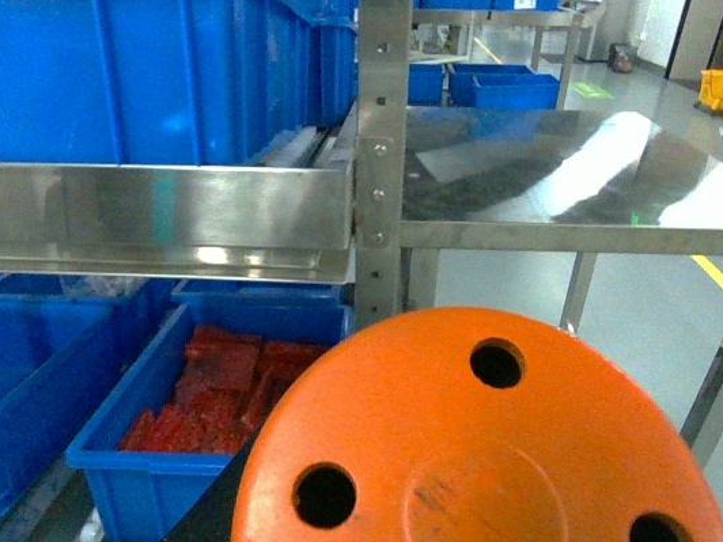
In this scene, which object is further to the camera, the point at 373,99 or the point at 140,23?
the point at 373,99

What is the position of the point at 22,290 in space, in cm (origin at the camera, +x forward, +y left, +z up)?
(122.9, 77.5, -4.4)

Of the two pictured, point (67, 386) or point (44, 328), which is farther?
point (44, 328)

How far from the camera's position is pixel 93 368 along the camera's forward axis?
1.03 m

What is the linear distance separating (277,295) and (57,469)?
1.593 feet

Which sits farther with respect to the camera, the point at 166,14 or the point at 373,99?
the point at 373,99

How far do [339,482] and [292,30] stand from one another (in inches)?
27.67

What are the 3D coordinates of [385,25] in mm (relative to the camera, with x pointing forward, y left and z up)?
(508, -22, 227)

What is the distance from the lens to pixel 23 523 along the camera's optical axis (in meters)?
0.76

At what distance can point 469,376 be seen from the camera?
8.7 cm

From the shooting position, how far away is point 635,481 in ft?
0.25

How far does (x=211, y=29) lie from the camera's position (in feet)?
1.34

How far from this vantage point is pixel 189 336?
1.10 m

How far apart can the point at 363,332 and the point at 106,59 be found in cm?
40.9

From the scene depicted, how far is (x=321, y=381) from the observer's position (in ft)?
0.28

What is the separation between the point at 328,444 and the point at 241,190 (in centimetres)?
38.3

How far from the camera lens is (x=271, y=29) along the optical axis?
0.55 m

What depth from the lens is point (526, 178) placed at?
2.713ft

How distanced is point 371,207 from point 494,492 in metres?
0.53

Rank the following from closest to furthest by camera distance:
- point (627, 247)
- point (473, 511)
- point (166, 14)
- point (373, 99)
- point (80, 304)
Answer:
point (473, 511) < point (166, 14) < point (373, 99) < point (627, 247) < point (80, 304)

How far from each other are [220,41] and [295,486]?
1.331 feet

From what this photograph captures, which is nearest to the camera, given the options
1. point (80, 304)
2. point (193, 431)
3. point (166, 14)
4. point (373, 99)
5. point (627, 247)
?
point (166, 14)

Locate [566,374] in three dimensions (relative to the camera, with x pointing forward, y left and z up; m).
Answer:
(0.086, -0.032, -0.016)
